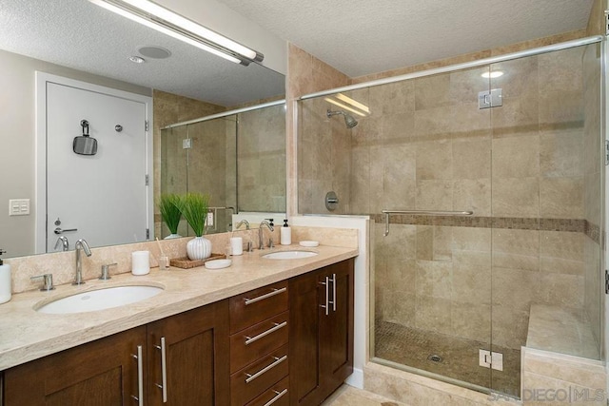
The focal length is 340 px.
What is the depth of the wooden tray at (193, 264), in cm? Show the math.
Edges: (169, 264), (225, 257)
Real size ~ 29.4 cm
Size in the image = sqrt((225 - 169)**2 + (264 - 257)**2) = 56 px
Distance = focal length * real size / size in the image = 340 * 29.4 / 56 = 178.5 cm
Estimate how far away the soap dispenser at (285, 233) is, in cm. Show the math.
Edges: (285, 218), (285, 245)
Real size ~ 20.0 cm
Size in the image = 245 - 218 = 27 px
Distance = focal length * real size / size in the image = 340 * 20.0 / 27 = 251.9 cm
